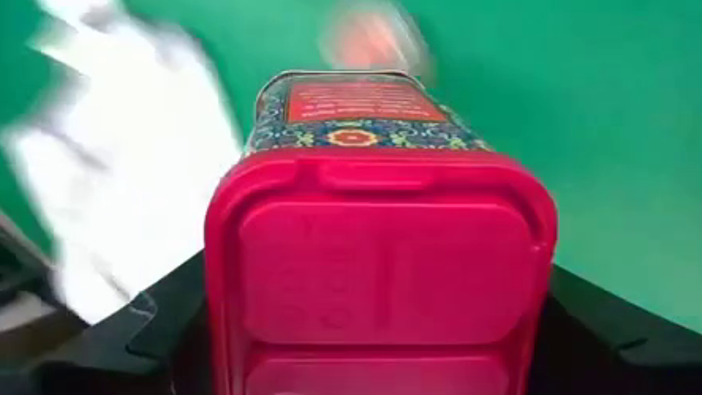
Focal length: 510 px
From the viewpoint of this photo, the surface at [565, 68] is 0.246m away.
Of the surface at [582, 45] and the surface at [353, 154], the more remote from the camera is the surface at [582, 45].
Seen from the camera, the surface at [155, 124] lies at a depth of 0.277m.
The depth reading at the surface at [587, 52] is 0.242m.
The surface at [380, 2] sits 0.260m from the camera.
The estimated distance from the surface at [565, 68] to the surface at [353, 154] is 0.209m.
